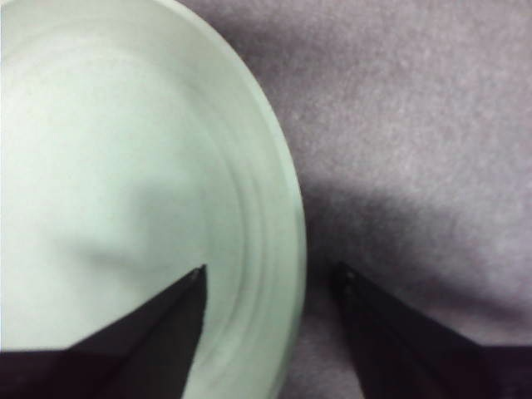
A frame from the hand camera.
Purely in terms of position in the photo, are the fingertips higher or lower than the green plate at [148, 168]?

Lower

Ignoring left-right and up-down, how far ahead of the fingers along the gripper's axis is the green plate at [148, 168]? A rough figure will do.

30 millimetres

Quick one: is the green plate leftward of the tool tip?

Yes

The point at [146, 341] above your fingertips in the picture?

No

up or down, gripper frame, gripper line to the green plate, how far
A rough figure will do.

Up 31 millimetres

